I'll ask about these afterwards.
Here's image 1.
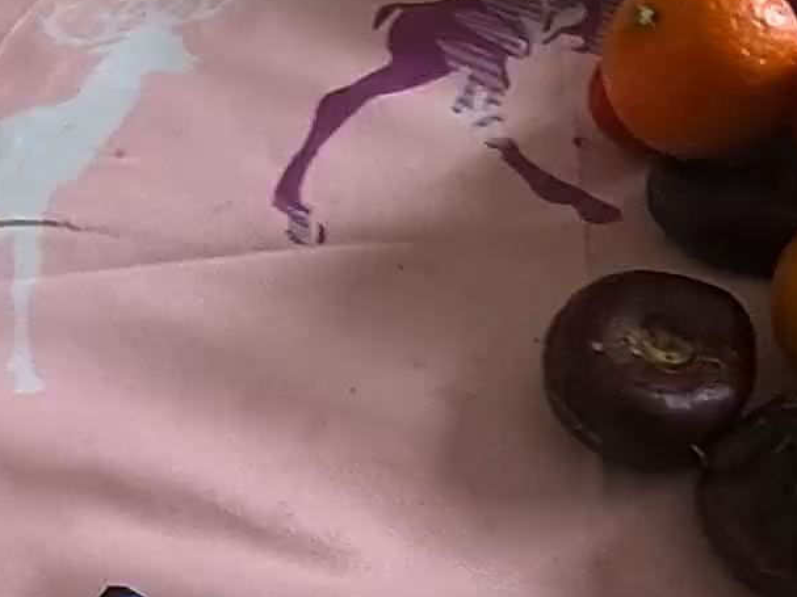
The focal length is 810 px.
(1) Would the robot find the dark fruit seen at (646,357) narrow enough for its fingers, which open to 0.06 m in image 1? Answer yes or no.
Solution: yes
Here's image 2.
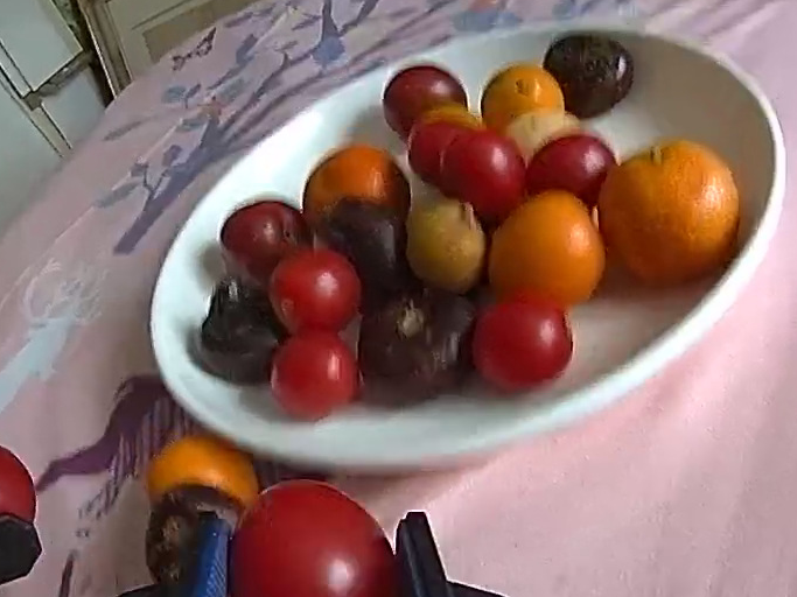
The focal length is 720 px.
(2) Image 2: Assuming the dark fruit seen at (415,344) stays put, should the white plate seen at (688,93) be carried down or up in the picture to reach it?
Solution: down
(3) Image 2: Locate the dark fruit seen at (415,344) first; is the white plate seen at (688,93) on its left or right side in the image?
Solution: right
